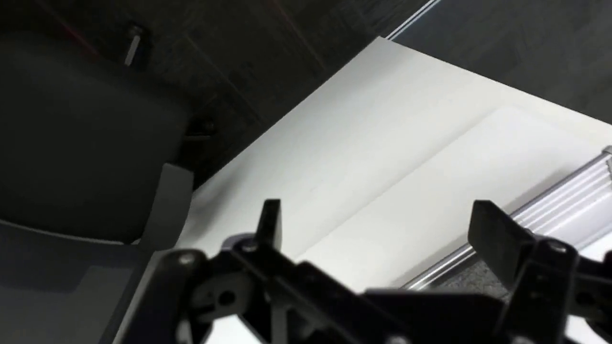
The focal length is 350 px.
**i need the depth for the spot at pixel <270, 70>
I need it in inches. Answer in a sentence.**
The camera is separated from the spot at pixel <270, 70> by 52.9 in.

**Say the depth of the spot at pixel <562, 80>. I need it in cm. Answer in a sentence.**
The depth of the spot at pixel <562, 80> is 156.8 cm.

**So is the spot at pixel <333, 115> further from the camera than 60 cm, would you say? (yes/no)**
Yes

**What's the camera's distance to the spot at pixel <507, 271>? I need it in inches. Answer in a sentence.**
From where the picture was taken, the spot at pixel <507, 271> is about 5.1 in away.

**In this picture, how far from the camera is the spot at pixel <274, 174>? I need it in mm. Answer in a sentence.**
Measured from the camera, the spot at pixel <274, 174> is 1040 mm away.

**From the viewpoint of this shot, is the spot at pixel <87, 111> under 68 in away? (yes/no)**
Yes

